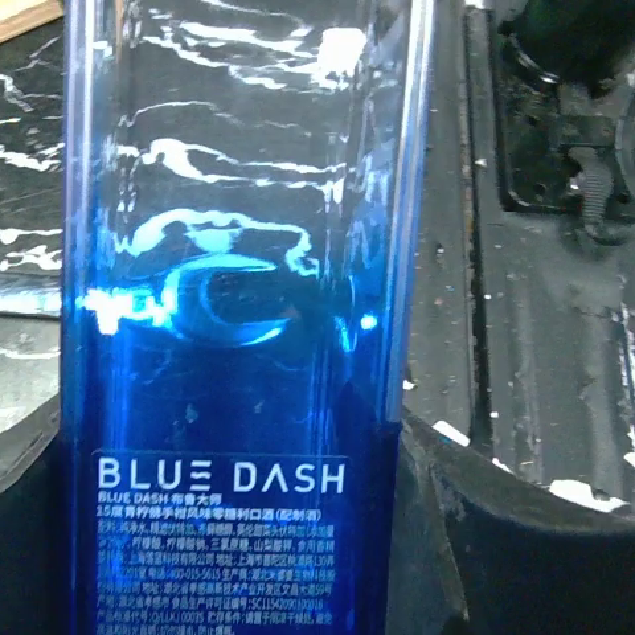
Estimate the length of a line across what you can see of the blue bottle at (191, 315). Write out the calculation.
Actual size ~ 5.3 cm
Opposite edges: (63, 314), (404, 319)
Size in pixels = sqrt((404 - 63)**2 + (319 - 314)**2) = 341 px
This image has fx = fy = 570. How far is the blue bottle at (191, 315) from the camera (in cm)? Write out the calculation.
Distance from the camera = focal length * actual size / size in pixels = 570 * 5.3 / 341 = 8.9 cm
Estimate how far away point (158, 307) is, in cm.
8.7
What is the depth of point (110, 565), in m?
0.089
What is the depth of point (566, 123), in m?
0.283
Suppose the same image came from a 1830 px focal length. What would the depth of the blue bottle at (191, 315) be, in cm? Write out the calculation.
Distance from the camera = focal length * actual size / size in pixels = 1830 * 5.3 / 341 = 28.4 cm
